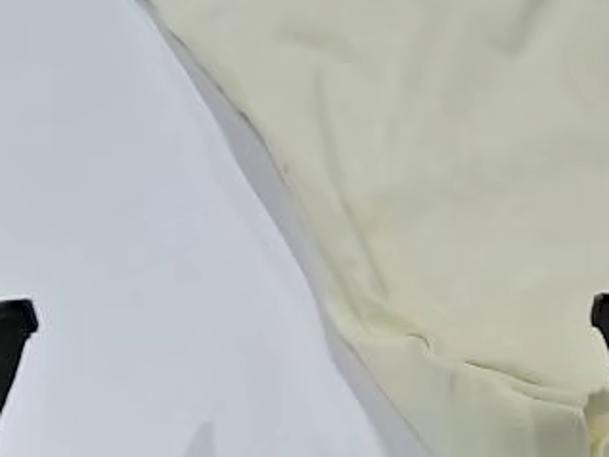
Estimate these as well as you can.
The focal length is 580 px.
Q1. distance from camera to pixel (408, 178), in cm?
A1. 25.0 centimeters

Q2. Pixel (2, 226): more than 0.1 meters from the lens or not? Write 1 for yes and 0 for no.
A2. 1

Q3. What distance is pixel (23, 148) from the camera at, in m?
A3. 0.236 meters

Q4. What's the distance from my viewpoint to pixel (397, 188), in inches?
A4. 9.7 inches

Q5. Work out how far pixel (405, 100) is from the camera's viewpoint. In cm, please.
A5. 28.1 centimeters

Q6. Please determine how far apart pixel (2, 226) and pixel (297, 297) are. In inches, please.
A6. 4.1 inches

